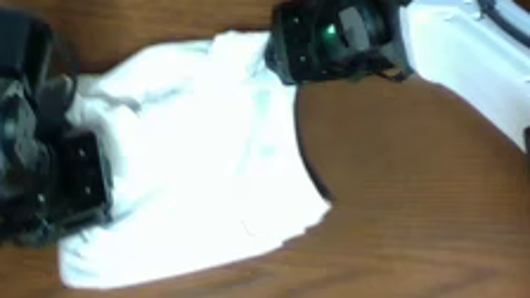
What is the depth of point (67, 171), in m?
0.81
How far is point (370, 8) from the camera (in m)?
0.72
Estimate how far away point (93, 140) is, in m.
0.82
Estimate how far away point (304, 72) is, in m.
0.87
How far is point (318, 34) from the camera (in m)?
0.86
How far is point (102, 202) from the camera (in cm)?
80.1
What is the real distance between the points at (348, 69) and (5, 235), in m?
0.30
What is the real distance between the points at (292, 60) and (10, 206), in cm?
25.4
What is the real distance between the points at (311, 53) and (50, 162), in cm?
23.2
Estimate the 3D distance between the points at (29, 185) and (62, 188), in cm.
3.9
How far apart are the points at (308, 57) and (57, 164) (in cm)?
22.2
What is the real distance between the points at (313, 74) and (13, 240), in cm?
27.1
